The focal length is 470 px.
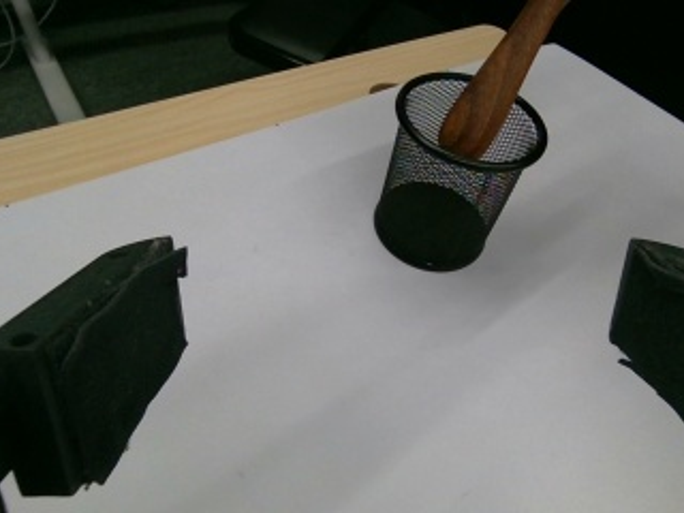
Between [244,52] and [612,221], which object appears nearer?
[612,221]

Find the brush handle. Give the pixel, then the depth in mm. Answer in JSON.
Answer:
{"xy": [496, 75], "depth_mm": 242}

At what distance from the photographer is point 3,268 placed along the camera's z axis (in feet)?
0.935

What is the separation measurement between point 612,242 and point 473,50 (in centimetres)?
32.6

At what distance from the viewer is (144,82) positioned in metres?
1.489

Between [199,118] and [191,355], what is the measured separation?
0.245 m

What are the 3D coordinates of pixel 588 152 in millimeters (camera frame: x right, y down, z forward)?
(233, -98, 424)

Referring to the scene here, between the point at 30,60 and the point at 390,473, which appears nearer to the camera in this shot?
the point at 390,473

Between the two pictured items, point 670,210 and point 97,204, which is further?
point 670,210

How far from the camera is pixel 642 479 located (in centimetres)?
24.3

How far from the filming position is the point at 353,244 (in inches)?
12.77

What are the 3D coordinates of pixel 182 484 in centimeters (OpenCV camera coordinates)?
(-7.5, 10.8, 22.2)

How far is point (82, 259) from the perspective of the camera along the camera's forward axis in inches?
11.60

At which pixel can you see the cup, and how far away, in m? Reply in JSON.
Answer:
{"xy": [460, 176], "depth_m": 0.250}

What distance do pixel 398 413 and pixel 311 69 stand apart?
379 mm

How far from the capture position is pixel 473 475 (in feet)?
0.775

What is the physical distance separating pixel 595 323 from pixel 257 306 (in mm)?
224

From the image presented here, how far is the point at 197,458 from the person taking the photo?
0.755 ft

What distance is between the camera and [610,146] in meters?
0.435
